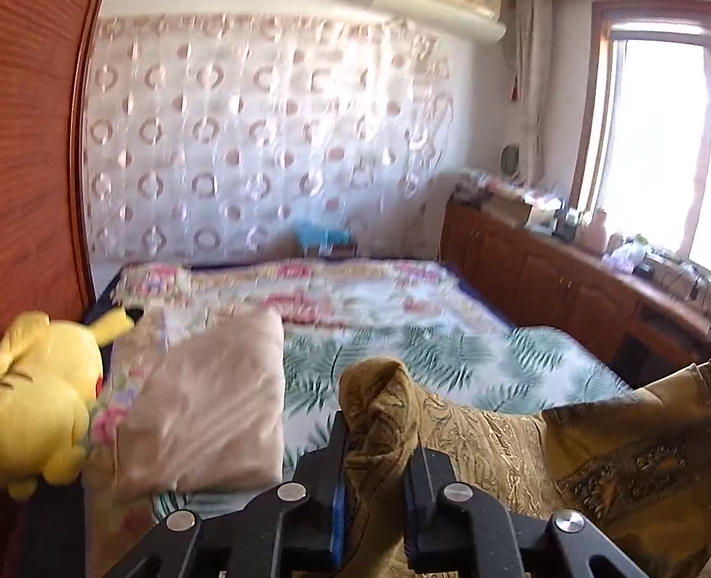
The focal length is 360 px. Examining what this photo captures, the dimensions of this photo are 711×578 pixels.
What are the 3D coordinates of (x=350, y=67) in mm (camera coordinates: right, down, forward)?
(-47, -1312, 1873)

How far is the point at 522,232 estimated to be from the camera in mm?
1801

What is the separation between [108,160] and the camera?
1609mm

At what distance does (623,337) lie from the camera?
1.233m

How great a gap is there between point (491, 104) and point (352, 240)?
1.418 meters

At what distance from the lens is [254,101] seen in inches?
70.30

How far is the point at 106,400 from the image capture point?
602 mm

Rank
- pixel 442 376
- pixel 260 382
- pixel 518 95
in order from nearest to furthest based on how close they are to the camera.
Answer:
1. pixel 260 382
2. pixel 442 376
3. pixel 518 95

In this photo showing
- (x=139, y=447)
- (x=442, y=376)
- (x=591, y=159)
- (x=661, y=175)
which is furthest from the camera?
(x=591, y=159)

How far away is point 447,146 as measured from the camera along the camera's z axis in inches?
88.70

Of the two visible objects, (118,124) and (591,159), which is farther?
(591,159)

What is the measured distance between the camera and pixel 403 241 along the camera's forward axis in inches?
94.93

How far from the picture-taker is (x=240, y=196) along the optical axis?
197.0cm

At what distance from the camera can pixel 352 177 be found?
2.152 m

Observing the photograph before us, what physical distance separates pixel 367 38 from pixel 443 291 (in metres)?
1.595

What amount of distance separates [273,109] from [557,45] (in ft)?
6.203

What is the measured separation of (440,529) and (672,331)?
5.242ft

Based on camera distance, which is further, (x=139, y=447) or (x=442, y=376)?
(x=442, y=376)

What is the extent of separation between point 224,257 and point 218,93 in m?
0.963

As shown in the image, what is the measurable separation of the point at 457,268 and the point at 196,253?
164.4cm

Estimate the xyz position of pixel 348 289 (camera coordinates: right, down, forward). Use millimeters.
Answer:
(-28, 1, 1373)

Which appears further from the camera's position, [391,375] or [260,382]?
[260,382]

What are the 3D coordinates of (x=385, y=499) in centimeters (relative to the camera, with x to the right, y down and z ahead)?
(0.7, 5.3, 8.1)
